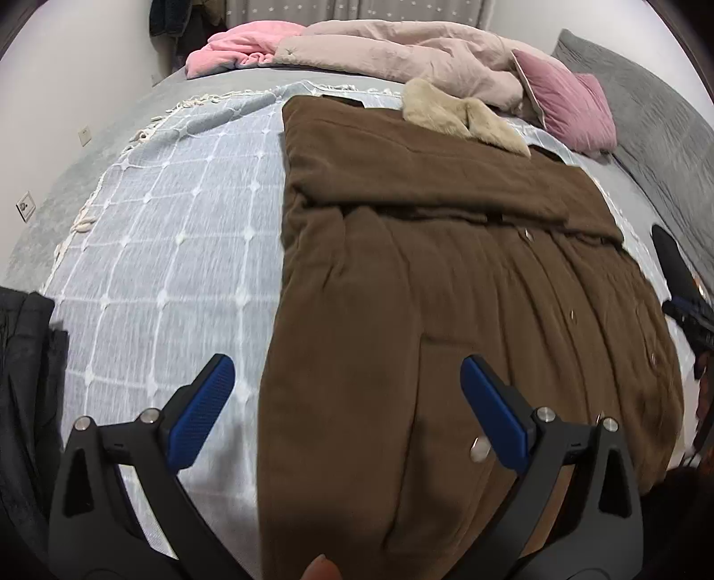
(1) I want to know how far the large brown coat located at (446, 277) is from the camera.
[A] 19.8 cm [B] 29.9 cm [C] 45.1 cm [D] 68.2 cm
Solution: A
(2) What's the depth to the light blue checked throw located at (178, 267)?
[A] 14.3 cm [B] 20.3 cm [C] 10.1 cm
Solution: B
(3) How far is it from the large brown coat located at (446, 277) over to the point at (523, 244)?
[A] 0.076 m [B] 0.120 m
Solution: B
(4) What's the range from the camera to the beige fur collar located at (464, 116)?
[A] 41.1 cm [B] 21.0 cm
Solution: A
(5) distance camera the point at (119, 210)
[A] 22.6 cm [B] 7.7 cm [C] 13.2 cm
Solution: A
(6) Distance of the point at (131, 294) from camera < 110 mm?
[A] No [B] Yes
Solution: A
